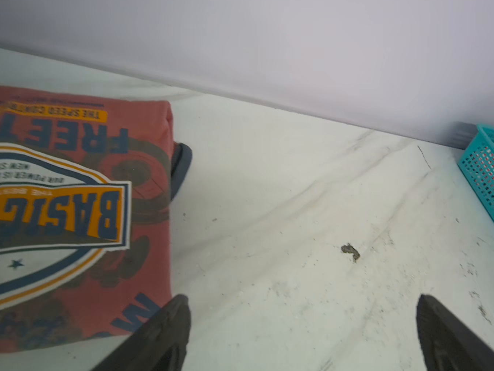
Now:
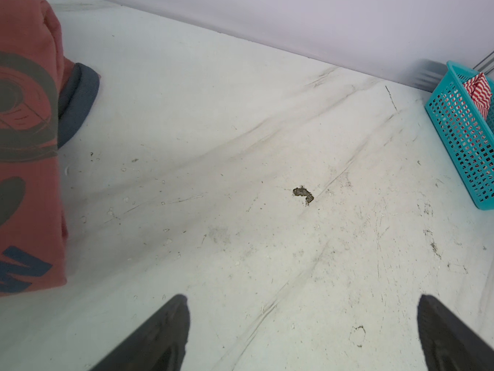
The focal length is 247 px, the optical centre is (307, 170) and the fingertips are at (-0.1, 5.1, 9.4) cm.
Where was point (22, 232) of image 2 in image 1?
[147, 281]
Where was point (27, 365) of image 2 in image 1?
out of view
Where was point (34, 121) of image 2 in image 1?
[157, 192]
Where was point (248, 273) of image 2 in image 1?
[306, 327]
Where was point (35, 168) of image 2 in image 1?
[156, 229]
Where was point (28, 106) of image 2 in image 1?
[153, 180]
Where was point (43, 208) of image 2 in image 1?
[160, 261]
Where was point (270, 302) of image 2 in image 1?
[327, 359]
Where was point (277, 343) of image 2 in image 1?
out of view
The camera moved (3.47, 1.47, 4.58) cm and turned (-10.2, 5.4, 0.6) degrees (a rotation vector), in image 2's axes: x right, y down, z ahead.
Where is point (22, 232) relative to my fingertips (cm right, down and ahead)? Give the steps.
Same point in image 1: (147, 281)
Lens distortion: small
Corrected for the turn = (147, 281) rotated by (10.2, -5.4, -0.6) degrees = (124, 239)
Shift in x = 124 − 22 = 102 px
Pixels from centre = 124 − 307 = -183 px
Depth = (focal length × move right − pixels from centre × move ahead) / shift = (247 × 3.47 − (-183) × 4.58) / 102 = (857.09 − (-838.14)) / 102 = 1695.23 / 102 = 16.6 cm
Right of the camera ≈ -19.2 cm
Down from the camera ≈ 4.0 cm
From the fingertips = (right, down, depth) − fingertips = (-19.2, 4.0, 16.6) − (-0.1, 5.1, 9.4) = (-19.1, -1.1, 7.2) cm
Would the fingertips close on that exact spot? no
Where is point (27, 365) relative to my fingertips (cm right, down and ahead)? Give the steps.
Same point in image 1: out of view, so can't triangulate
Depth by eye ≈ 16.6 cm
Right of the camera ≈ -18.9 cm
Down from the camera ≈ 12.4 cm
From the fingertips = (right, down, depth) − fingertips = (-18.9, 12.4, 16.6) − (-0.1, 5.1, 9.4) = (-18.8, 7.3, 7.2) cm
Would the fingertips close on that exact spot? no
